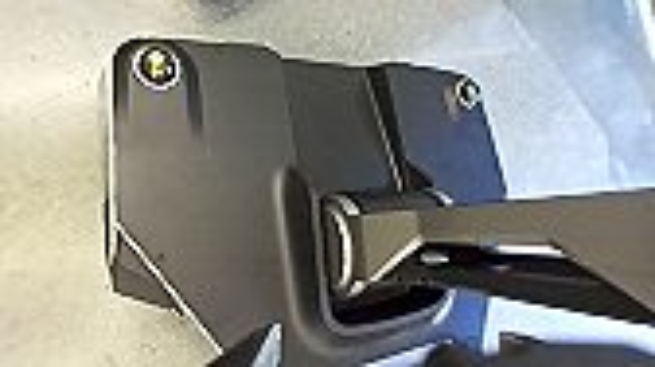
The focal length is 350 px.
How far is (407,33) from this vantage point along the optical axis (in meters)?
1.041

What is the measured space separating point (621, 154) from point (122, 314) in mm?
1876

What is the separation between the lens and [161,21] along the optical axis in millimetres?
727

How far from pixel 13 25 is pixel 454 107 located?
2.642ft

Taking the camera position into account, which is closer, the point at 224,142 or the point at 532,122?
the point at 224,142

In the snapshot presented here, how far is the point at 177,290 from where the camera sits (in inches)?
15.55

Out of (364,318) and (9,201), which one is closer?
(364,318)

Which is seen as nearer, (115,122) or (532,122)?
(115,122)

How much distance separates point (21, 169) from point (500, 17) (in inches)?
56.11

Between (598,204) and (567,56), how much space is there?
1513 mm

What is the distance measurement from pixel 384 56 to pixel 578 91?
3.093 feet

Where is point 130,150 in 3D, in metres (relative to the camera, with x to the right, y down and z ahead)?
(-0.227, -0.039, 0.408)

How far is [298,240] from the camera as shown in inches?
17.51

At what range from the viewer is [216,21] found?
778 millimetres

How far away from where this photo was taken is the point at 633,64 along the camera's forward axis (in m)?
1.579

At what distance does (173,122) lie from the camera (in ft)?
1.424

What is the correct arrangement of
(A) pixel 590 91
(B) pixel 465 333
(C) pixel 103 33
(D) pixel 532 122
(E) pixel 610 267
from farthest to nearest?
1. (A) pixel 590 91
2. (D) pixel 532 122
3. (C) pixel 103 33
4. (B) pixel 465 333
5. (E) pixel 610 267

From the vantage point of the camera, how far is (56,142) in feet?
2.081

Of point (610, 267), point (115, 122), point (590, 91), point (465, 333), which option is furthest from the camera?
point (590, 91)

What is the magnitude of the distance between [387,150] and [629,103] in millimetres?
1565

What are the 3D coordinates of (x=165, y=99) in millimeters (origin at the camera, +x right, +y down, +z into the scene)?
(-199, -104, 435)

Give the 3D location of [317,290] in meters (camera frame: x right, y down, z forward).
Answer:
(-0.012, 0.132, 0.434)

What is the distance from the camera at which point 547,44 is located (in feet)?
4.452
